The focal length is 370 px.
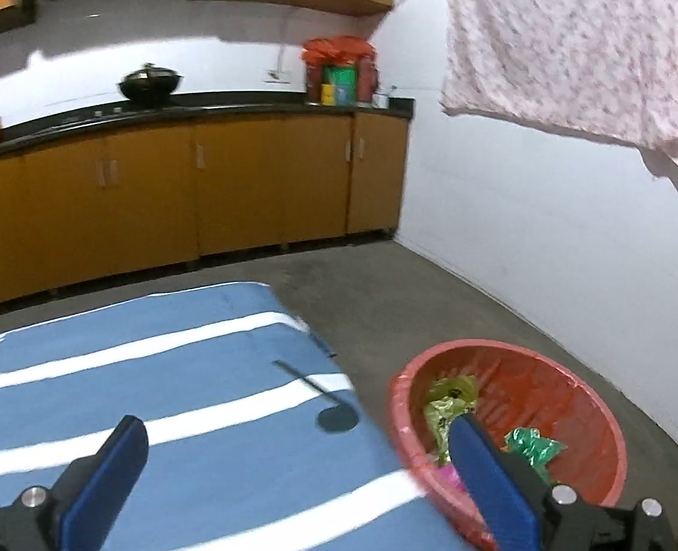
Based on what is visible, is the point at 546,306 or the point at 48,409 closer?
the point at 48,409

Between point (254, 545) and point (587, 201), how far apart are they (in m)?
1.476

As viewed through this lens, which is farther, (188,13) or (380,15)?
(380,15)

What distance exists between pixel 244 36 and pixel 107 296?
1618 mm

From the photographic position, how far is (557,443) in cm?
36.9

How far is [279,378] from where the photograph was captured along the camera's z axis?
1.123 feet

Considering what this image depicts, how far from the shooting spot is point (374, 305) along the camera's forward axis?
4.949ft

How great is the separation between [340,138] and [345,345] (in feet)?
3.466

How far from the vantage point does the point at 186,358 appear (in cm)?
35.7

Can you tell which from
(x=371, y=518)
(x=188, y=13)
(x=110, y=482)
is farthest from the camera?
(x=188, y=13)

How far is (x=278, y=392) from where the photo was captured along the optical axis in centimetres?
32.6

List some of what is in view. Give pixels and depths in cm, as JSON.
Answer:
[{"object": "basket", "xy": [594, 399], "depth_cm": 35.4}, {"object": "blue striped cloth", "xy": [159, 395], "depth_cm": 30.4}]

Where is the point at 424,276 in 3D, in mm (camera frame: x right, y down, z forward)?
(425, 2, 1798)

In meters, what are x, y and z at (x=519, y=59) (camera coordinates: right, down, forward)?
(0.783, -0.931, 1.226)

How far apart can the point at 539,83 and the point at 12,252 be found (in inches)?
90.51

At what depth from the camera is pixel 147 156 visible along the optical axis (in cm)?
131.9

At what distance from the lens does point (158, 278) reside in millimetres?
1570

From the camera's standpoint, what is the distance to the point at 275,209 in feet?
5.701
